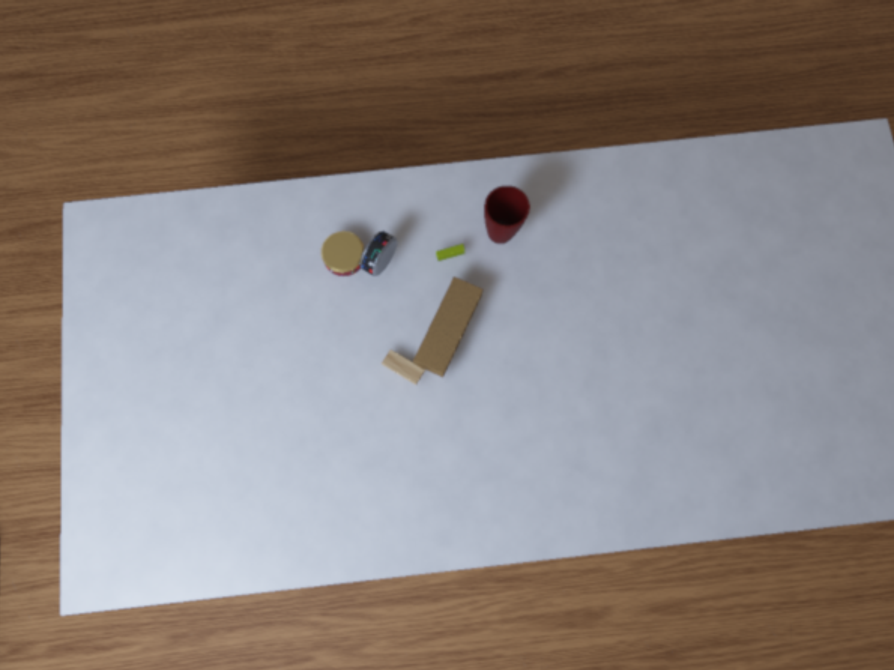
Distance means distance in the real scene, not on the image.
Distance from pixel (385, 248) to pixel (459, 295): 0.162 meters
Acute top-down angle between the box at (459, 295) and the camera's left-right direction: 65 degrees
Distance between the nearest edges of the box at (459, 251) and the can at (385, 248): 0.076 meters
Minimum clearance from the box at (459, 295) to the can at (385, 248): 0.129 meters
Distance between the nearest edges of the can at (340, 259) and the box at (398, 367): 0.171 meters
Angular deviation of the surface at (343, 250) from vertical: 90 degrees
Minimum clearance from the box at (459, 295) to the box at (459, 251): 0.052 meters
